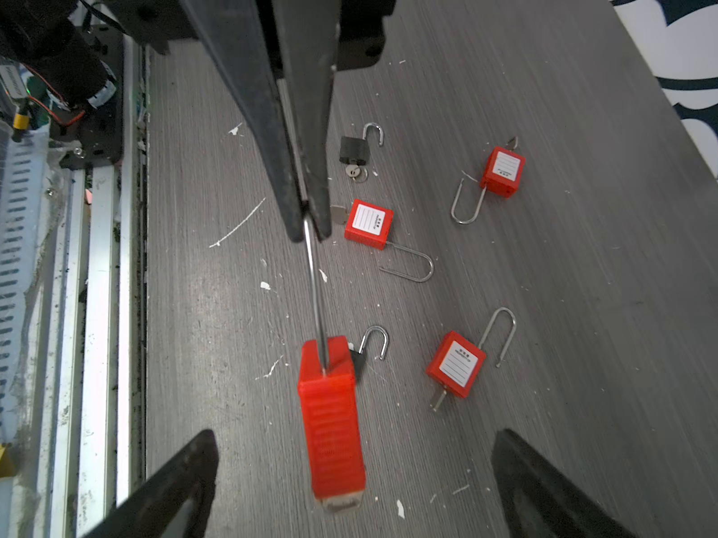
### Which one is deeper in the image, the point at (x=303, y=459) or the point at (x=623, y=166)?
The farther one is the point at (x=623, y=166).

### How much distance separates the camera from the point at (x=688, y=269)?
Maybe 35.9 centimeters.

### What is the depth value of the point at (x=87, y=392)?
Approximately 27.3 centimeters.

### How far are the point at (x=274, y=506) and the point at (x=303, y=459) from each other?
Roughly 4.0 centimeters in a straight line.

